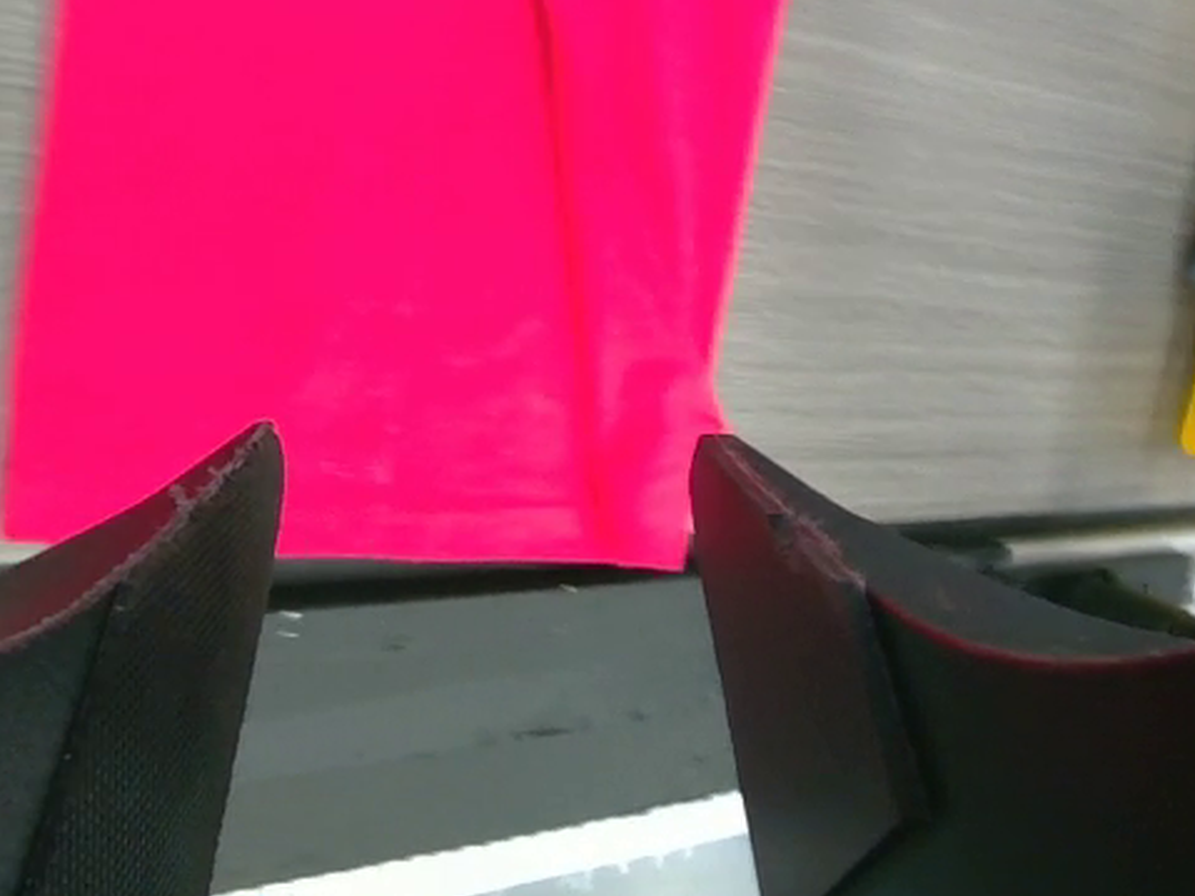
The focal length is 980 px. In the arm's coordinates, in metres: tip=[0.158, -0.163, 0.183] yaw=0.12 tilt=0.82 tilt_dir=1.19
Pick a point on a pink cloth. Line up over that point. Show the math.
Pink cloth: pixel (422, 3)
Going straight down, the gripper lands at: (246, 309)
Gap right in the image ≈ 0.057 m
Gap up in the image ≈ 0.092 m
Image right, in the arm's axes = (cos(yaw), sin(yaw)) = (cos(0.12), sin(0.12)) = (0.993, 0.120)
Image up, in the arm's axes = (-sin(yaw), cos(yaw)) = (-0.120, 0.993)
Move = gap right × image right + gap up × image up = 0.057 × (0.993, 0.120) + 0.092 × (-0.120, 0.993) = (0.046, 0.098) m
Goal = tip + move = (0.158, -0.163) + (0.046, 0.098) = (0.204, -0.065) m
Length of the move = √(0.046² + 0.098²) = 0.108 m
Lined up before moving (within 0.02 m)? 0.108 ≥ 0.02, so no
